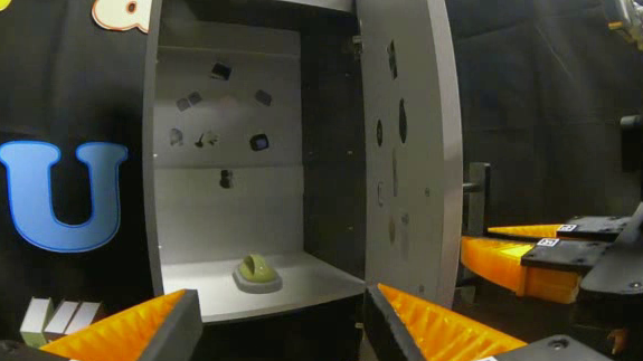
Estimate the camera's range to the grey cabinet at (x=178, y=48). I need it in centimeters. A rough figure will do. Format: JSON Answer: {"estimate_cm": 71}
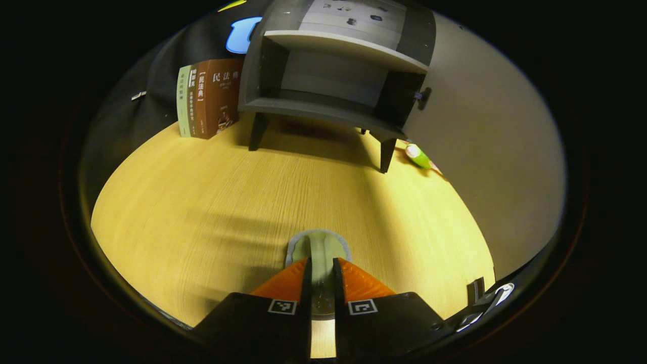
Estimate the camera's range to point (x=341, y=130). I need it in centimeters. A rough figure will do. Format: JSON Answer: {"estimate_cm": 55}
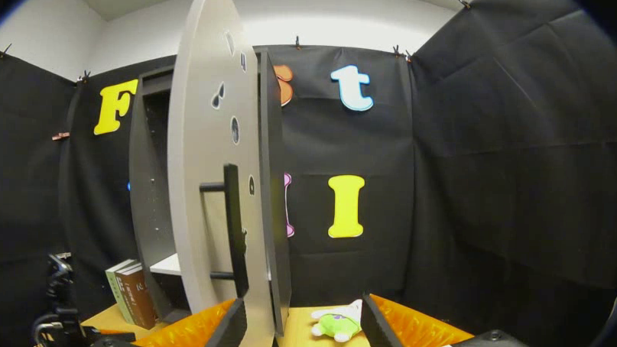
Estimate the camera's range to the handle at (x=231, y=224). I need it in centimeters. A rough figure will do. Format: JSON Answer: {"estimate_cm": 18}
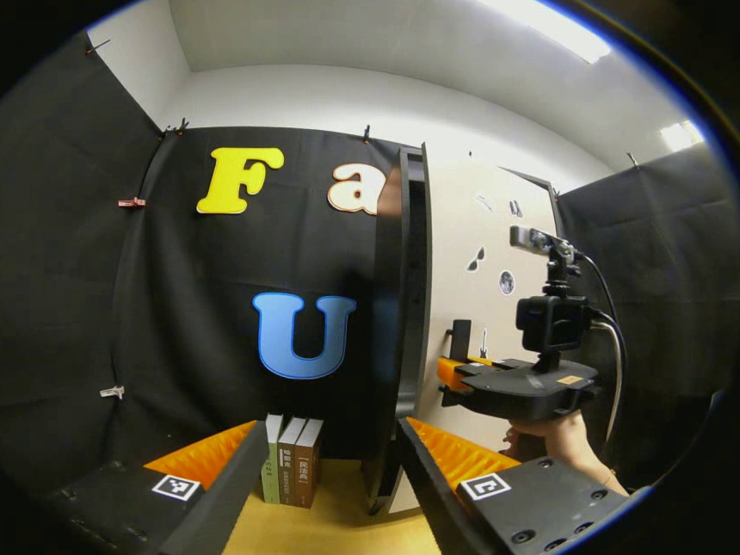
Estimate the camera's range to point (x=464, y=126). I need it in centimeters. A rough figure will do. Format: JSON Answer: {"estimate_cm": 131}
